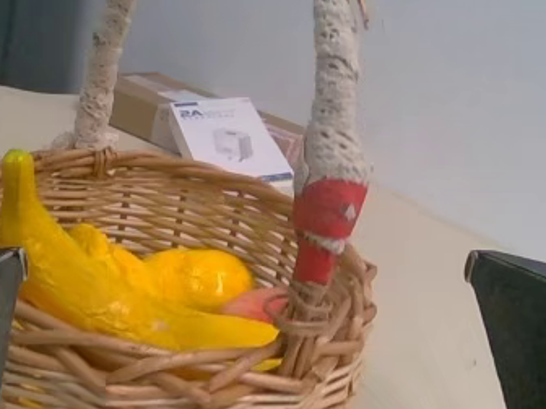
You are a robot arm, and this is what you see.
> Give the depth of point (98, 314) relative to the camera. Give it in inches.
Approx. 10.1 inches.
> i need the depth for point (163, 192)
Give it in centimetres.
Approx. 37.7 centimetres.
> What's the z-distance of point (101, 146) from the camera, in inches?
Approx. 13.8 inches.
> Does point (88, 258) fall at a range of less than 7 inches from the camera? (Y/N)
N.
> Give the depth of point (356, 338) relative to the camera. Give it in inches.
Approx. 8.9 inches.
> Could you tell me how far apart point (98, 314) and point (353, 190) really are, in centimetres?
Approx. 12.5 centimetres.
